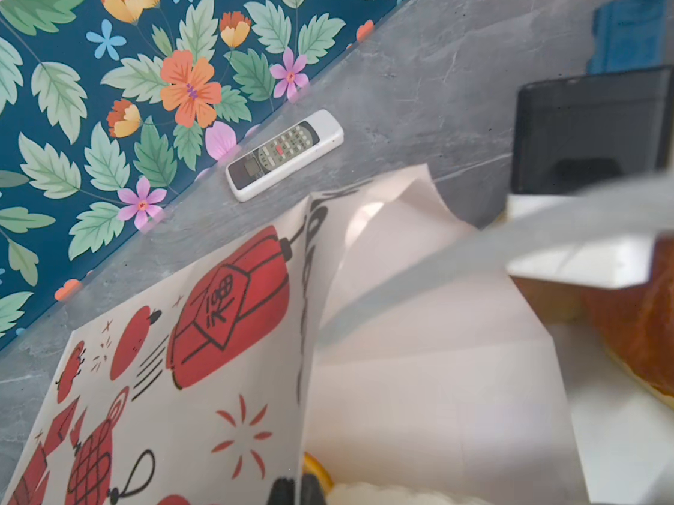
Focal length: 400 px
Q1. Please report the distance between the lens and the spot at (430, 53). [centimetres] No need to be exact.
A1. about 49 centimetres

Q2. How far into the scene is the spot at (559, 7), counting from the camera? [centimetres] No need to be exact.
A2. about 47 centimetres

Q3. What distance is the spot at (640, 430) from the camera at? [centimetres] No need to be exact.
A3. about 24 centimetres

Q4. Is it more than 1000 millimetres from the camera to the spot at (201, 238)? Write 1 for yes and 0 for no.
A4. 0

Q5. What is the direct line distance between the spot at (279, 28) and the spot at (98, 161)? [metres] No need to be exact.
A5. about 0.26 metres

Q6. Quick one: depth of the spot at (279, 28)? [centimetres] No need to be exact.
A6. about 49 centimetres

